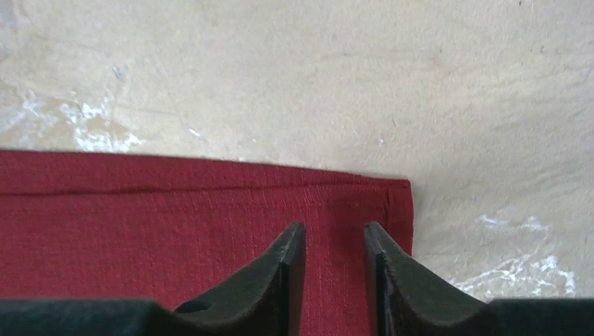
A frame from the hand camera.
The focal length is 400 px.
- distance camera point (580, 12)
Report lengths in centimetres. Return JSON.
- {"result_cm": 14.4}
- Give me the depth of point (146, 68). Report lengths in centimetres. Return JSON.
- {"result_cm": 18.6}
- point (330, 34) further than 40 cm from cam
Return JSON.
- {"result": false}
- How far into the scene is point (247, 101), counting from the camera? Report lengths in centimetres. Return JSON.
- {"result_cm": 17.7}
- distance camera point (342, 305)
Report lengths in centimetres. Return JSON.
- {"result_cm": 17.7}
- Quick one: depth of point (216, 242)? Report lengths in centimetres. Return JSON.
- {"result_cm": 18.7}
